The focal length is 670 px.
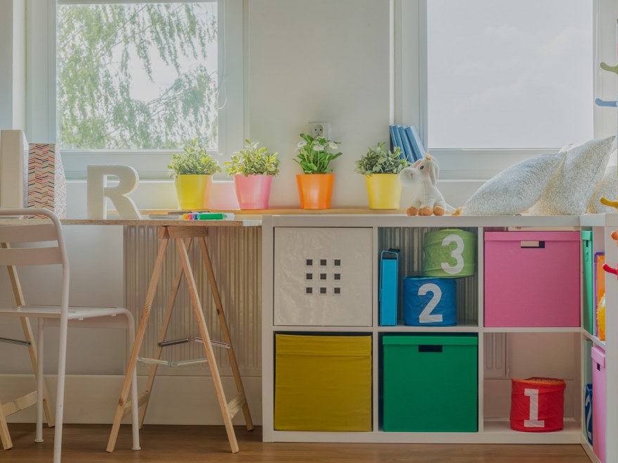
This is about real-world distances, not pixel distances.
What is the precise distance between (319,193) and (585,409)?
1.18m

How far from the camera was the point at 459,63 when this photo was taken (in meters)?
2.71

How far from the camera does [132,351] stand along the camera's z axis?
2.14 meters

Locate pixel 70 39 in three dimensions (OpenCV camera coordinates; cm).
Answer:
(-99, -80, 276)

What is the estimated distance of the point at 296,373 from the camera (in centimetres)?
225

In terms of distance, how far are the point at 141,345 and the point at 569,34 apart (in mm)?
2103

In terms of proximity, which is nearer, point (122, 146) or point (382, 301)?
point (382, 301)

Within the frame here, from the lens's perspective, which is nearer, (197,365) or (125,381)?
(125,381)

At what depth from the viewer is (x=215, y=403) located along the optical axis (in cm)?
253

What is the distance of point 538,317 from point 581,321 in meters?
0.14

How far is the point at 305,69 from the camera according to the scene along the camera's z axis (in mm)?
2602

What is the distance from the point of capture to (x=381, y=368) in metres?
2.48

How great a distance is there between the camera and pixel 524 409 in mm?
2270

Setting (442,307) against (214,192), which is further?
(214,192)

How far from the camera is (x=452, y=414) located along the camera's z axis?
2.23m

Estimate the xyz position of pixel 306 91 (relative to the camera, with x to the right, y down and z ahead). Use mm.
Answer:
(-8, -547, 2606)

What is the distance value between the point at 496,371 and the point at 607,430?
66 centimetres

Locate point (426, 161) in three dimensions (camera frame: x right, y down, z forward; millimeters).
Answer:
(415, -248, 2359)

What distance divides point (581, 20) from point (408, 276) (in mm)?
1310

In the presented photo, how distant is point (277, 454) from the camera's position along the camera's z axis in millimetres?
2133

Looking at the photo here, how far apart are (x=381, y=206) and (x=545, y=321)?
71 centimetres
